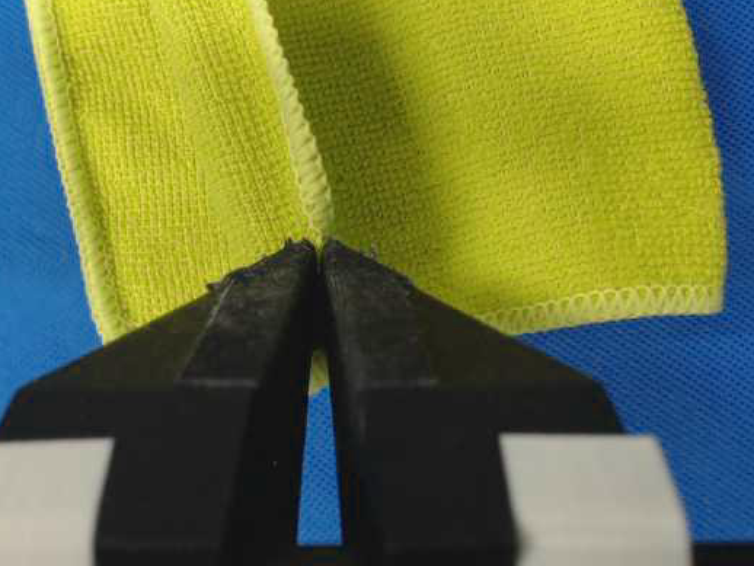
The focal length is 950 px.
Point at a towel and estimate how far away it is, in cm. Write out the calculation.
Location: (428, 67)
Edge pixels: (46, 104), (703, 92)
Size in the image = √((703 − 46)² + (104 − 92)²) = 657 px
Actual size ≈ 13.2 cm
Distance = focal length × actual size / size in the image = 950 × 13.2 / 657 = 19.1 cm
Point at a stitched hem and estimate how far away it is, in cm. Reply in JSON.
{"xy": [108, 312], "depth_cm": 18.8}
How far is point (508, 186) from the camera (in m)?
0.191
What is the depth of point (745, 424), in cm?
20.1
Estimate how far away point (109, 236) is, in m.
0.190
